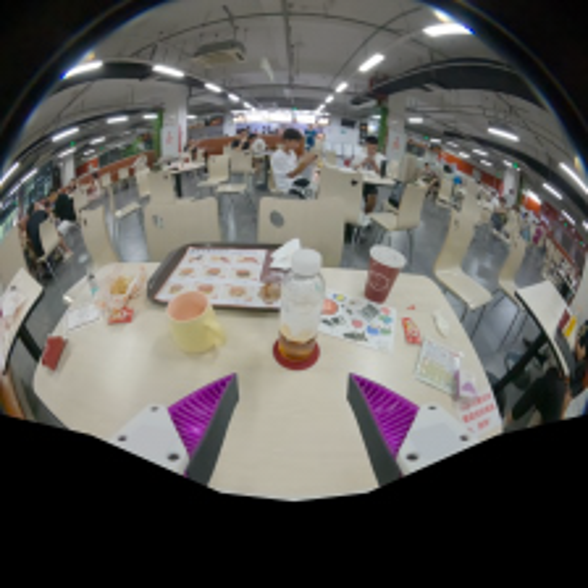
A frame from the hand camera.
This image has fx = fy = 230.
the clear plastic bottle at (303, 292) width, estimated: 5.7 cm
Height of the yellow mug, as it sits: 8.9 cm
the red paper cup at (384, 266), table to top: 11.7 cm
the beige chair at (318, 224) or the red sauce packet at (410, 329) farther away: the beige chair
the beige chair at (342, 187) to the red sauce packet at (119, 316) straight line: 173.4 cm
